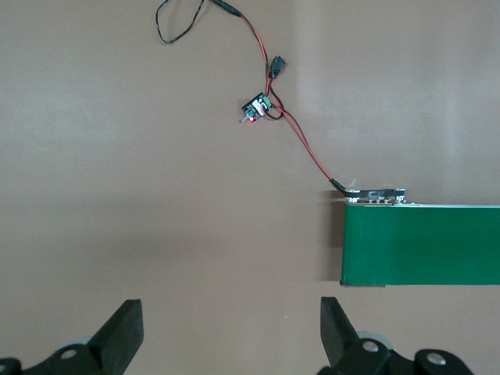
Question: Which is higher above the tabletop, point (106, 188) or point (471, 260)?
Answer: Point (471, 260) is higher.

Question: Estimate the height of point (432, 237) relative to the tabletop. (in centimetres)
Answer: It's 7.0 cm up.

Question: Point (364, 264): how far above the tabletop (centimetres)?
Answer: It's 6.9 cm up.

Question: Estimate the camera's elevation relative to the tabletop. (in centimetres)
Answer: The camera is at 59.3 cm.

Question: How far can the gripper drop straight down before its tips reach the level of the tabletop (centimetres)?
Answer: The tips are 43.9 cm up.

